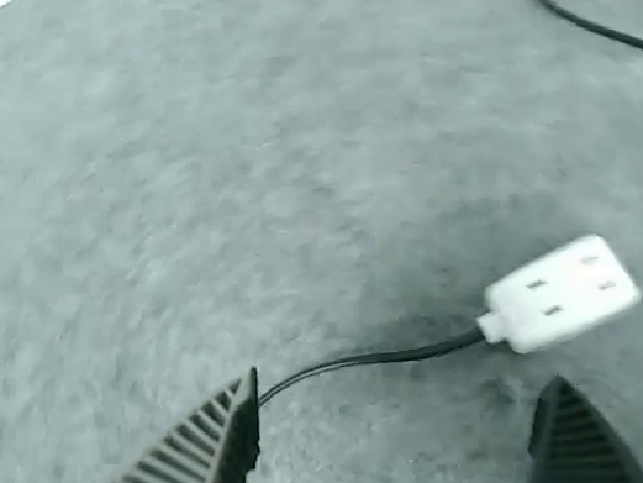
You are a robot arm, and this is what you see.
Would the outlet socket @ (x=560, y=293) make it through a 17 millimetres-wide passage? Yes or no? No
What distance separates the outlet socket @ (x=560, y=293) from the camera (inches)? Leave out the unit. 8.5
